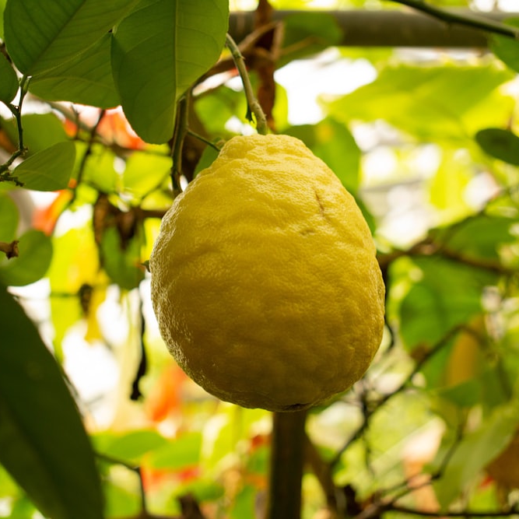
Question: From where the camera sits, does the lemon @ (268, 278) lie nearer than the spot at (26, 435)? Yes or no?
Answer: No

Question: What is the Euclidean distance between the lemon stem @ (247, 87) and the lemon @ (268, 278)? A rough figure will do. Tell me briefly.
Answer: About 10 cm apart.

Question: Estimate depth: the spot at (9, 378). A rough figure will do. Tell me briefly.
Answer: 30 cm.

Question: How far is the spot at (26, 435) from the spot at (50, 1)? A rough figure will do. Answer in a sentence.
Answer: I'd say 18 cm.

Question: How far away does the lemon stem @ (247, 87) sit from the point where this was shot? A rough figure will do. Answer in a sentence.
Answer: It's 46 cm away.

